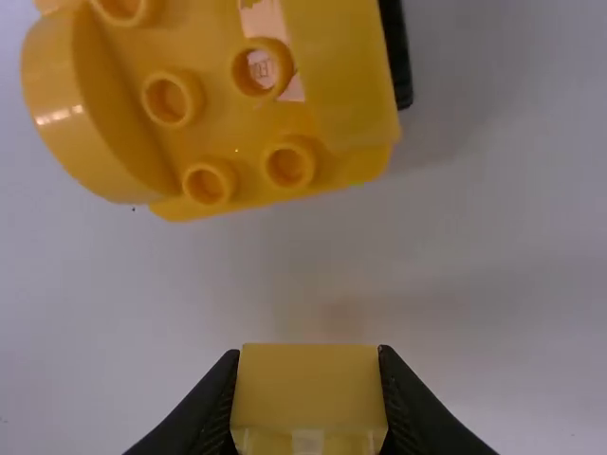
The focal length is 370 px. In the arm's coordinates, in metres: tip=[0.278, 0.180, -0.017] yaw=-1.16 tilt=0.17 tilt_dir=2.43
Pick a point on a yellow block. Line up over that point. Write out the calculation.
Yellow block: at (308, 389)
Where the gripper would land: (316, 316)
Offset right in the picture ≈ 0.003 m
Offset up in the picture ≈ 0.010 m, after correcting for the viewing angle (in raw pixels, the point is below the landing spot)
Picture right, in the arm's axes = (cos(yaw), sin(yaw)) = (cos(-1.16), sin(-1.16)) = (0.399, -0.917)
Picture up, in the arm's axes = (-sin(yaw), cos(yaw)) = (0.917, 0.399)
Move = offset right * picture right + offset up * picture up = 0.003 * (0.399, -0.917) + 0.010 * (0.917, 0.399) = (0.010, 0.001) m
Goal = tip + move = (0.278, 0.180) + (0.010, 0.001) = (0.288, 0.181) m
Distance to move = sqrt(0.010^2 + 0.001^2) = 0.010 m
Lined up already (within 0.02 m)? 0.010 < 0.02, so yes
